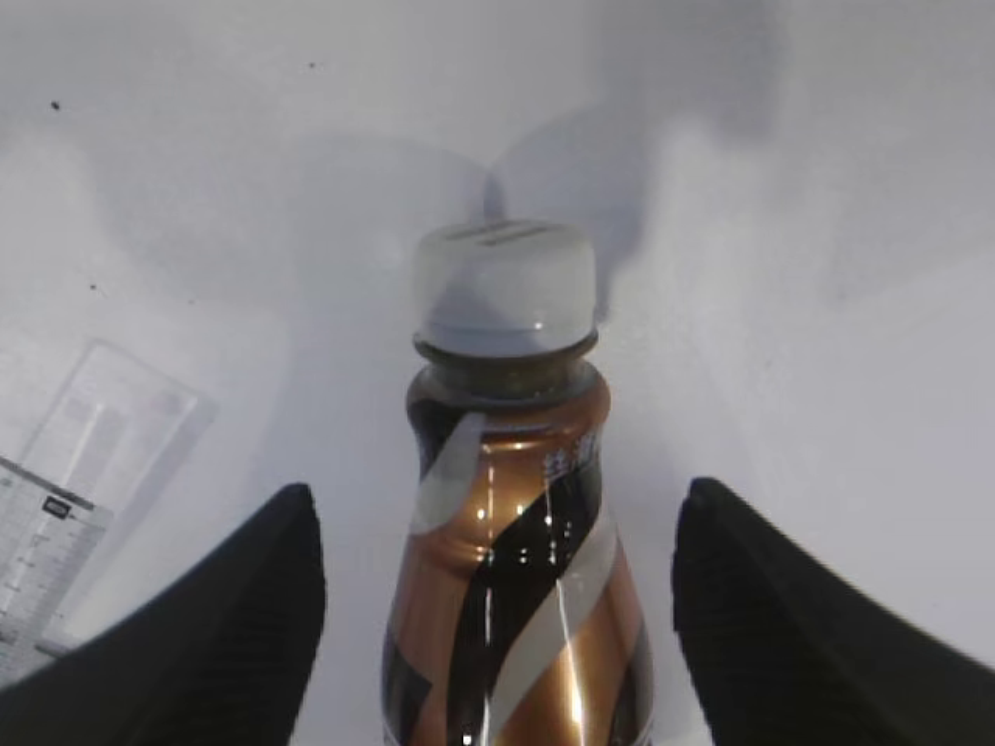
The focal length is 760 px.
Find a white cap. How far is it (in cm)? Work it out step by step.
Pixel: (502, 288)
Edge pixels: (415, 289), (594, 289)
Span in the image = 594 − 415 = 179 px
Actual span ≈ 3.1 cm
Distance from the camera = focal length × actual span ÷ span in the image = 760 × 3.1 ÷ 179 = 13.2 cm
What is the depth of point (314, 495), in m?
0.18
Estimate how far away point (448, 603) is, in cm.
13.7
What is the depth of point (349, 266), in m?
0.16
